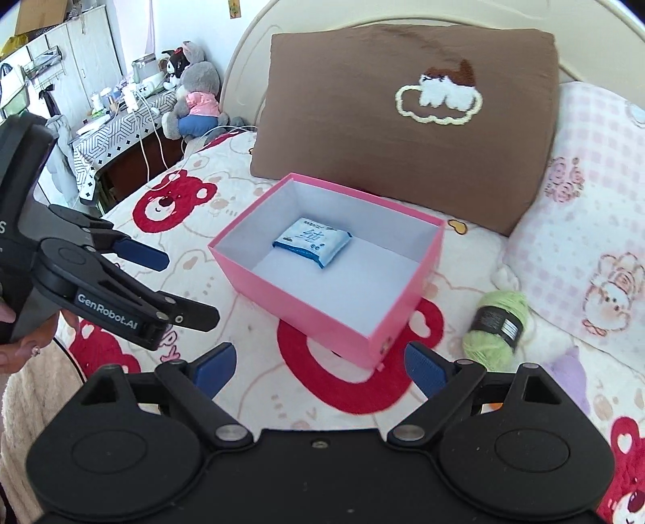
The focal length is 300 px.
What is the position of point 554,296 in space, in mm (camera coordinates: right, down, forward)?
(350, 27, 345)

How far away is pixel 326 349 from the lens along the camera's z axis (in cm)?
41.6

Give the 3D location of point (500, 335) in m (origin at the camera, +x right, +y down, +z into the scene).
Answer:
(0.219, 0.068, 0.311)

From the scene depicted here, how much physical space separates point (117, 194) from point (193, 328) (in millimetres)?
1316

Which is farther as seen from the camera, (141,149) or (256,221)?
(141,149)

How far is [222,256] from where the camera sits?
1.364ft

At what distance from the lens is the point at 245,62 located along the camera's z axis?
2.593 ft

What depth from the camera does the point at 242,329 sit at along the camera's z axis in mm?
454

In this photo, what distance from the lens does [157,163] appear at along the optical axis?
1142mm

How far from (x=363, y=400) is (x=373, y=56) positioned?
58.1cm

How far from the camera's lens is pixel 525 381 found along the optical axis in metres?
0.069

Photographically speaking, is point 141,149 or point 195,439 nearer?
point 195,439

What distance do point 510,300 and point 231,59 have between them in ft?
3.515

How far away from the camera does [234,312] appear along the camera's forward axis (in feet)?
1.559

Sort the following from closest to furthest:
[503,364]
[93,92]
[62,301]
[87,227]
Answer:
1. [62,301]
2. [87,227]
3. [503,364]
4. [93,92]

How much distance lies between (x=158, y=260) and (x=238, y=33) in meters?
1.045

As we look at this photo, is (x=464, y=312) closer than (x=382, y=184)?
Yes

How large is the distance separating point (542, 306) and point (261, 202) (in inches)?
19.09

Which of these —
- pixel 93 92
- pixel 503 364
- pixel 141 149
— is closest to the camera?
pixel 503 364

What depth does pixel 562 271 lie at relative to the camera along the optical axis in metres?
0.329

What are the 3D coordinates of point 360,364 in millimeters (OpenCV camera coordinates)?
(54, 113, 380)

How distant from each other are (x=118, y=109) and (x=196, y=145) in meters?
0.520

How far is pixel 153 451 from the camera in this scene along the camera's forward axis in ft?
0.153
